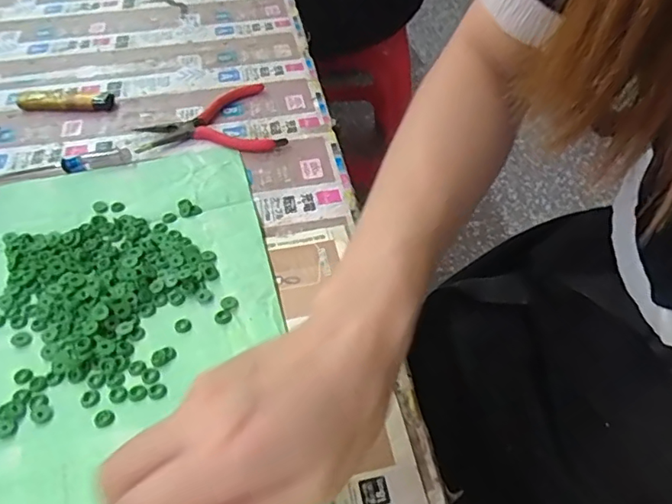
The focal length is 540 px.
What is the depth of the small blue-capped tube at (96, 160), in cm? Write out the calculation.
Edge pixels: (60, 167), (132, 155)
Physical span across the view ≈ 5.5 cm
Span in the image = √((132 - 60)² + (167 - 155)²) = 73 px
Depth = focal length · physical span / span in the image = 540 · 5.5 / 73 = 40.7 cm
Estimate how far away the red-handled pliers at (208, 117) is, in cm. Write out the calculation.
Edge pixels: (138, 132), (259, 83)
Physical span across the view ≈ 11.0 cm
Span in the image = √((259 - 138)² + (132 - 83)²) = 131 px
Depth = focal length · physical span / span in the image = 540 · 11.0 / 131 = 45.3 cm
